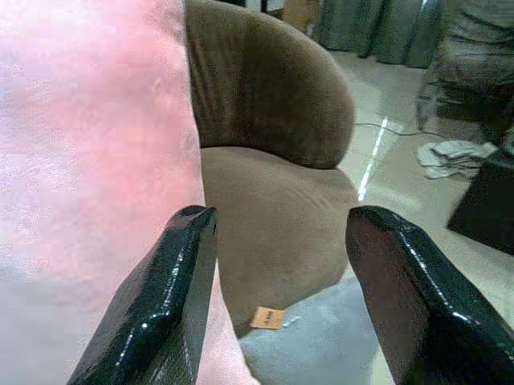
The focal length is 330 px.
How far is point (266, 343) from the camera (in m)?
0.47
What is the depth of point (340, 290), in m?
0.53
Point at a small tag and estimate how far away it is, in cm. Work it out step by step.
Location: (267, 318)
Opposite edges: (254, 317), (282, 320)
Apparent size = √((282 − 254)² + (320 − 317)²) = 28 px
Real size ≈ 4.4 cm
Distance from the camera = focal length × real size / apparent size = 330 × 4.4 / 28 = 51.9 cm
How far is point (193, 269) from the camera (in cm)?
6.8
